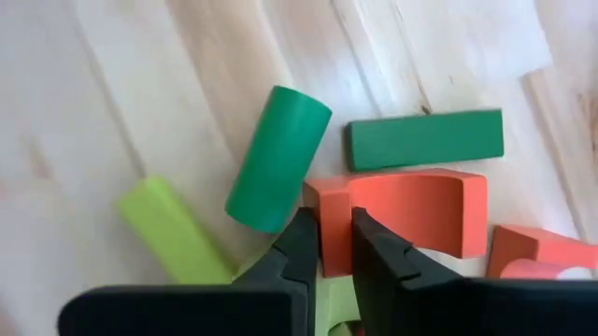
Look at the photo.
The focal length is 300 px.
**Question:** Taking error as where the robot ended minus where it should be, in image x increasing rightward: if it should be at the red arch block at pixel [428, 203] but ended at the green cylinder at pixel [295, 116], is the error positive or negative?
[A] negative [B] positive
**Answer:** [A]

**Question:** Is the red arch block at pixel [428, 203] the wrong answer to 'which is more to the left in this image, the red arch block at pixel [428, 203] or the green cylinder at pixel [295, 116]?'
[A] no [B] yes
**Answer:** [B]

